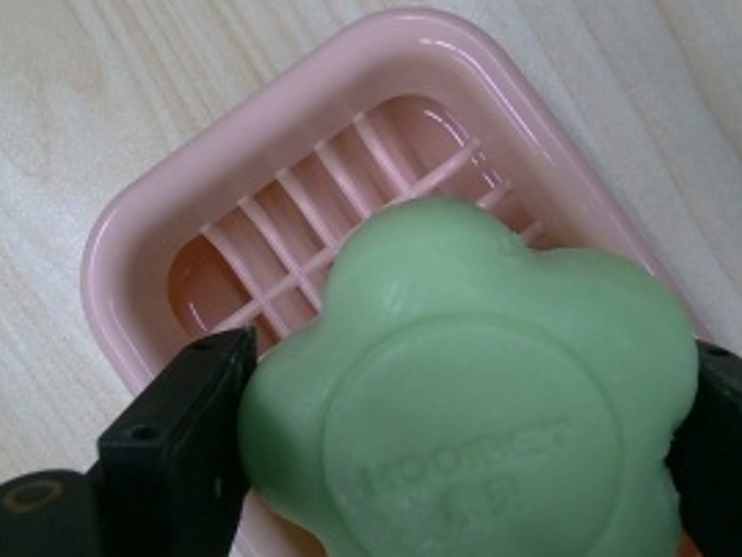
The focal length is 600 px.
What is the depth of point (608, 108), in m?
0.128
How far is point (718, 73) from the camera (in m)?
0.126
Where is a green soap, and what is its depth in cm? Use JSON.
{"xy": [462, 414], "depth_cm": 6.2}
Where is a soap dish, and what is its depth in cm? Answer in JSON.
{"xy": [406, 117], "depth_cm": 11.5}
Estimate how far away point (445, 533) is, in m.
0.064
